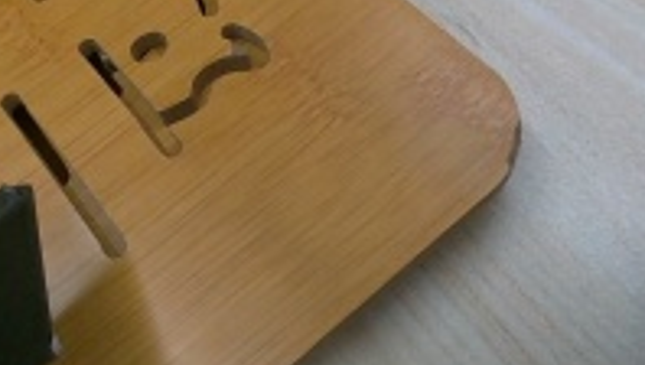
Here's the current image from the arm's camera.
What distance separates pixel (353, 50) from the camera?
=> ~101 millimeters.
Checking: how far is pixel (232, 89) from my camera right now?
=> ~100 millimeters.
From the camera, how far is pixel (493, 112)?
=> ~97 millimeters.
Checking: how far is pixel (43, 53) from my camera right now?
=> ~106 millimeters.
How far back from the lens is pixel (219, 324)?
=> ~89 millimeters.
Give me the range from the camera to pixel (519, 226).
=> ~107 millimeters.
Camera-to-pixel (359, 109) range?
=> ~98 millimeters.
